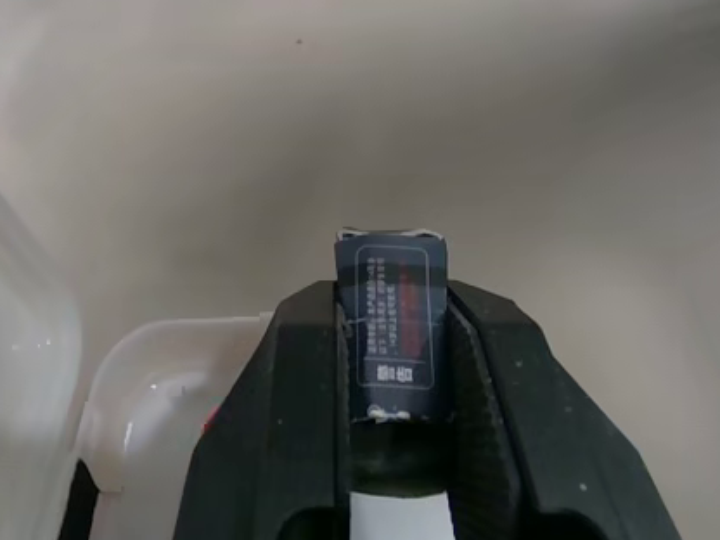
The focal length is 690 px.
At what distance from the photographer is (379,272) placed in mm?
90

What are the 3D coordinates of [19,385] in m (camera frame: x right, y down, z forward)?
(-0.073, 0.025, 0.143)

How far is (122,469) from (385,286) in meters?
0.08

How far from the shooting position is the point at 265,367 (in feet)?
0.24

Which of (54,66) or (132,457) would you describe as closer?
(132,457)

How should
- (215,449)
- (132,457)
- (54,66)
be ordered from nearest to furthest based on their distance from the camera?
(215,449)
(132,457)
(54,66)

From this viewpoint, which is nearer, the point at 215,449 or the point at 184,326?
the point at 215,449

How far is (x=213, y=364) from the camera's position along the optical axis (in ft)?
0.51

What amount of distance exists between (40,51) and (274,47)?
9.3 cm

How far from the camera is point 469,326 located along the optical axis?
0.08 meters

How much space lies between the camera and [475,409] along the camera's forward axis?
0.07 m

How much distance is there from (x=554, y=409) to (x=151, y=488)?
99 millimetres

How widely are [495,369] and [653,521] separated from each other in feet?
0.07

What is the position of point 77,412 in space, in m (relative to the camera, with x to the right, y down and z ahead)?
(-0.062, 0.031, 0.148)

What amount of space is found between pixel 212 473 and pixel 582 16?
24.3 centimetres

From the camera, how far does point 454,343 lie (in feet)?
0.27

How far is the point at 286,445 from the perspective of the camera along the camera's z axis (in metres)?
0.06

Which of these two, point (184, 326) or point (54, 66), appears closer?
point (184, 326)

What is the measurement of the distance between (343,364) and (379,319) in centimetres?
1.2

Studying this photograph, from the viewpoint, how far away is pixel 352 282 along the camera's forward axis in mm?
89

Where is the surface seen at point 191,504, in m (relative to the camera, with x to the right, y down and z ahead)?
(-0.015, 0.021, 0.061)

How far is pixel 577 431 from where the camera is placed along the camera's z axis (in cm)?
6.6

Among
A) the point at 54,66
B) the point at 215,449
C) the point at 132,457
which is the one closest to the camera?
the point at 215,449
